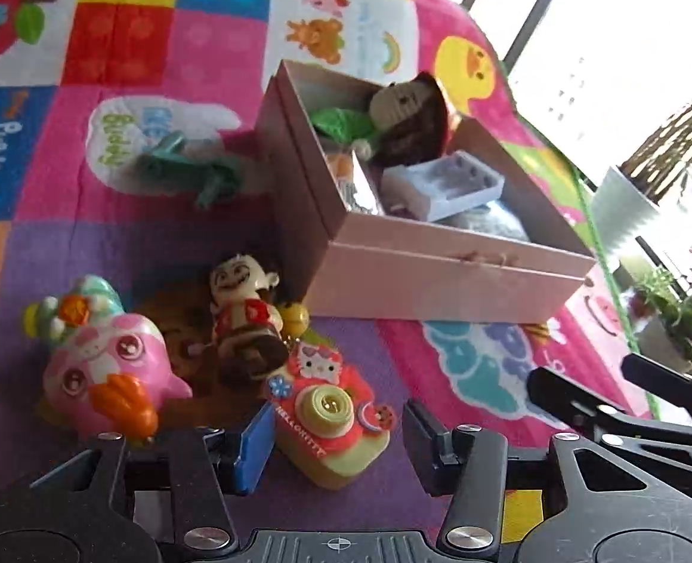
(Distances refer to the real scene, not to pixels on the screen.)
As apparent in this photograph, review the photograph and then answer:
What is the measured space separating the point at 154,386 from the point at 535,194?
11.88 inches

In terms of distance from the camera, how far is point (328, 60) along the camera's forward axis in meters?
0.450

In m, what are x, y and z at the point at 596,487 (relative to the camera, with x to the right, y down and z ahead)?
(0.052, 0.042, 0.075)

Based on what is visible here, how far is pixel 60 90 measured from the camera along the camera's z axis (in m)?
0.300

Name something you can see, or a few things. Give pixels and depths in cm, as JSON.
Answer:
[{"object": "pink round toy", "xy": [110, 372], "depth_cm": 13.3}, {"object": "crocheted doll", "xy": [408, 116], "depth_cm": 31.1}, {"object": "boy figurine", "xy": [247, 313], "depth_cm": 18.1}, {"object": "pink cardboard box", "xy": [456, 277], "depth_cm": 24.2}, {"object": "pale blue tray", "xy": [456, 184], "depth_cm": 30.3}, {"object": "green toy", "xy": [193, 169], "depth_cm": 25.4}]

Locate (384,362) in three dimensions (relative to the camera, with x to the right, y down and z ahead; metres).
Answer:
(0.020, 0.042, 0.232)

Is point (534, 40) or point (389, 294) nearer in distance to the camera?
point (389, 294)

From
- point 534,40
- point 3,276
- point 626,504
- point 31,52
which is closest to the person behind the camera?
point 626,504

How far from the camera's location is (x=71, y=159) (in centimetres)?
24.7

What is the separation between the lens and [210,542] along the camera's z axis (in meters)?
0.058

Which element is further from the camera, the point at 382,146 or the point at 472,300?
the point at 382,146

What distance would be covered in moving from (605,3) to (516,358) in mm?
2682

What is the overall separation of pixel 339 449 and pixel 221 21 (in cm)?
41.2

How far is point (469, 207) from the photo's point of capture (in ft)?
0.967

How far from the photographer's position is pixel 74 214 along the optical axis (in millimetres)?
217

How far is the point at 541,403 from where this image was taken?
187 millimetres

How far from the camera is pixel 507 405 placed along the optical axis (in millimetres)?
243

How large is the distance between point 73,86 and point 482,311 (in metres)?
0.380
